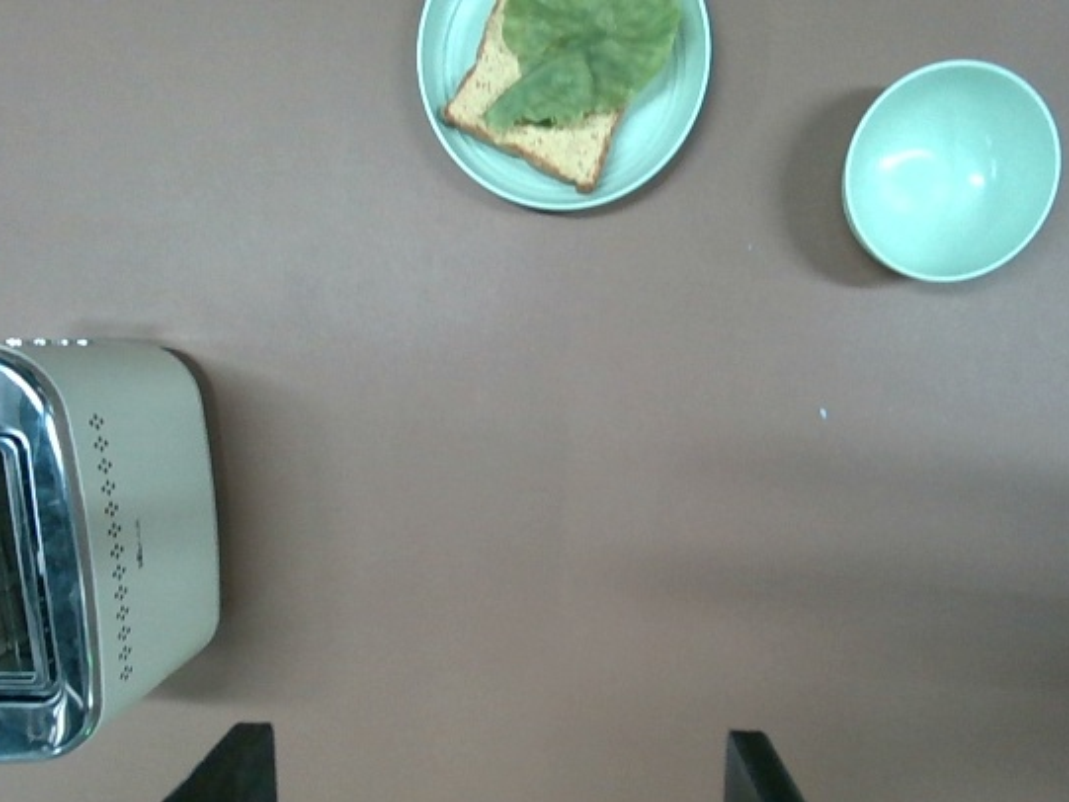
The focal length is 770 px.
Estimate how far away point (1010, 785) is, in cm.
61.7
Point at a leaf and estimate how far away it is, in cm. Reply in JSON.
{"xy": [568, 93], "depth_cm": 50.2}
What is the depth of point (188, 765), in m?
0.652
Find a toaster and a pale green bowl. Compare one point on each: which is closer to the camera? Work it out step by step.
Toaster: at (52, 546), depth ≈ 43.3 cm
Pale green bowl: at (951, 172), depth ≈ 53.2 cm
Depths: 43.3 < 53.2
Closer to the camera: toaster
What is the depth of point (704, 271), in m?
0.561
